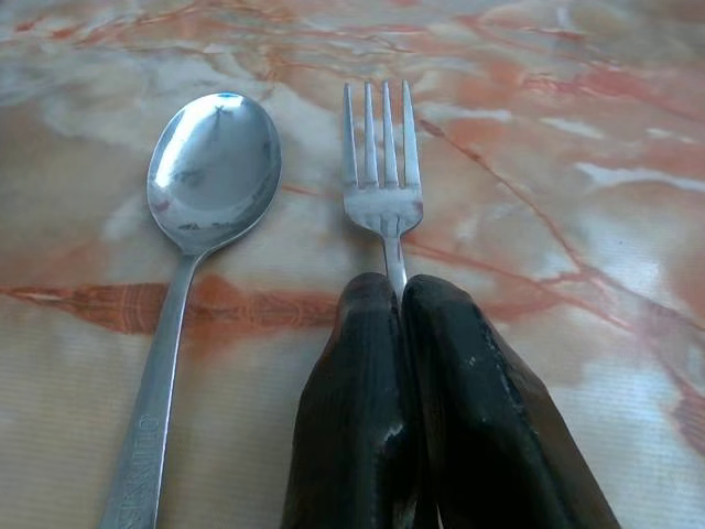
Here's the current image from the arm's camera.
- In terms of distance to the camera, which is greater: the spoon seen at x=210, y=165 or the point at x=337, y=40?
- the point at x=337, y=40
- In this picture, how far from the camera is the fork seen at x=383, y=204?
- 13.5 cm
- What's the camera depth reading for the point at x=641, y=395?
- 10.0 cm
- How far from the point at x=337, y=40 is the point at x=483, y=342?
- 19.1 cm
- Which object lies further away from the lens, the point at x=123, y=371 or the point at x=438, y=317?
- the point at x=123, y=371
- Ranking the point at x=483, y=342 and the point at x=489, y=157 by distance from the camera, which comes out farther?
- the point at x=489, y=157
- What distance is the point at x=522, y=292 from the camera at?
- 11.7 cm
